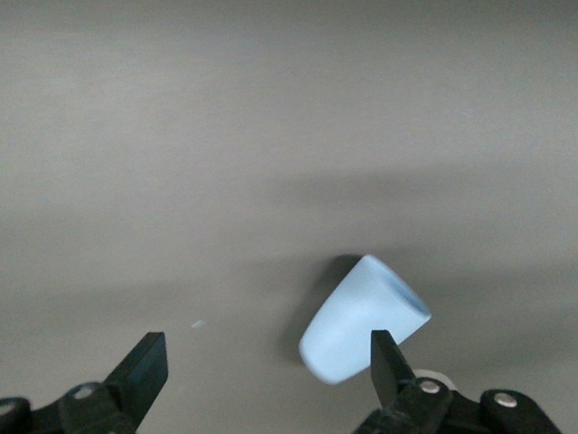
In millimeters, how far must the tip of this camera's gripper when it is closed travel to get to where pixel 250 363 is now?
224

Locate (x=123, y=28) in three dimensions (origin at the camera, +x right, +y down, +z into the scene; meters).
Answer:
(-0.139, -0.158, 0.285)

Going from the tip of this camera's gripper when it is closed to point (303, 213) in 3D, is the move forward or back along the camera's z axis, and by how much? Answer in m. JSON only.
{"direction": "forward", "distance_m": 0.172}

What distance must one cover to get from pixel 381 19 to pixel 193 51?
16.5cm

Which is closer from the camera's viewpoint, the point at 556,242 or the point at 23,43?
the point at 23,43

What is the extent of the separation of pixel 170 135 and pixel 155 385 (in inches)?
8.92

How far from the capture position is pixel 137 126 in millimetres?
303

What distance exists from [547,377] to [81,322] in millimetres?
522

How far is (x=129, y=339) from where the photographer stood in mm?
349

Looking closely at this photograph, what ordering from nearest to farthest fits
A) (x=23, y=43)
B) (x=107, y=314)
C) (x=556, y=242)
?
1. (x=23, y=43)
2. (x=107, y=314)
3. (x=556, y=242)

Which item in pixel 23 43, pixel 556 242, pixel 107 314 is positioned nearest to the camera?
pixel 23 43

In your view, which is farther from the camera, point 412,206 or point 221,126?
point 412,206

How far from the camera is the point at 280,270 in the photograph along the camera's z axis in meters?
0.348

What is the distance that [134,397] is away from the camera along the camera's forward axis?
0.393 feet

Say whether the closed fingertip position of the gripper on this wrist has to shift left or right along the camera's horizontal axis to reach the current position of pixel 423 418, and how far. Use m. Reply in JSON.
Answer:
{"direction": "right", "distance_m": 0.044}

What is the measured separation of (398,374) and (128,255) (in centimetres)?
28.6

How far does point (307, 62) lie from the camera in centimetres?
30.5

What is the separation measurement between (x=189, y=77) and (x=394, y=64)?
18.2 cm

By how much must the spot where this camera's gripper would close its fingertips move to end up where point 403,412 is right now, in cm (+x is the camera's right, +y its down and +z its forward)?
(3.9, -1.3, -7.5)

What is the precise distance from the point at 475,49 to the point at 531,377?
14.65 inches

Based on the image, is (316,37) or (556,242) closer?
(316,37)

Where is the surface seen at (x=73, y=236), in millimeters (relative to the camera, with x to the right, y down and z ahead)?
(-201, 14, 320)

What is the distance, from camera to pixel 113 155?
0.307m

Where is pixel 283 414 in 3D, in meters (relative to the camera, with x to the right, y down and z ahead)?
(-0.010, 0.215, 0.387)

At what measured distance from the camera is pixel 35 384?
13.79 inches

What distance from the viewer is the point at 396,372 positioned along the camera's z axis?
0.379 feet

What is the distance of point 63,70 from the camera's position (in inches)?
11.33
